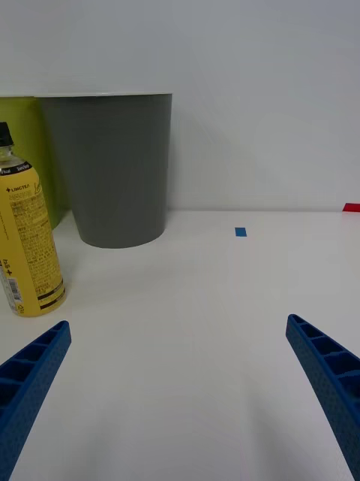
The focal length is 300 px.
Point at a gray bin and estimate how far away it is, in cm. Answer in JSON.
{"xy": [112, 169], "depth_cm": 42.0}
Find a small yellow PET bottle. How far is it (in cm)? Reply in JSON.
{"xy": [26, 244], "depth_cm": 29.8}
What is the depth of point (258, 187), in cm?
61.5
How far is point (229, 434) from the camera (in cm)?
21.9
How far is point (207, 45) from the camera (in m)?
0.50
